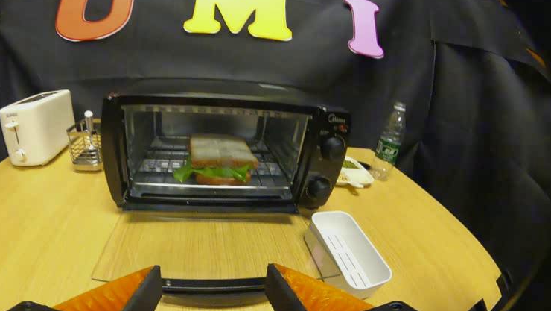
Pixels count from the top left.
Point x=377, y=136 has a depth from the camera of 88.7 cm.
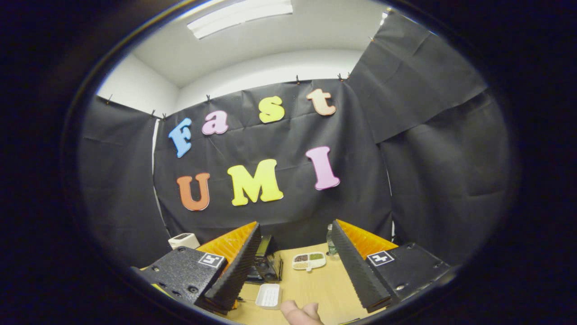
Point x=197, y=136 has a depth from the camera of 97.7 cm.
